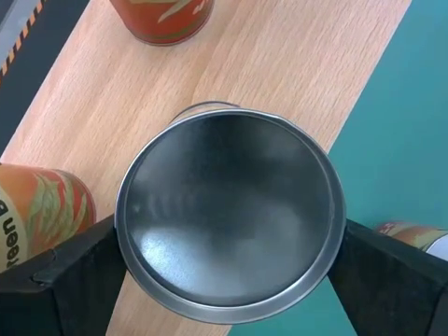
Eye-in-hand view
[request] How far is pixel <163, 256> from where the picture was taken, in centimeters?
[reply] About 9.0 centimeters.
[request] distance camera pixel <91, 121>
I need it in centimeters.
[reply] Depth: 20.0 centimeters.
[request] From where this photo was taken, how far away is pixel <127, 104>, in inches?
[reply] Pixel <127, 104> sits about 7.9 inches away.
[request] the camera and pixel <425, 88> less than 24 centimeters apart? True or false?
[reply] false
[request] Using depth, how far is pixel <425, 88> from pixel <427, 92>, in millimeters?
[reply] approx 4 millimeters
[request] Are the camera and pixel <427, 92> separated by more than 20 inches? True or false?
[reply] false
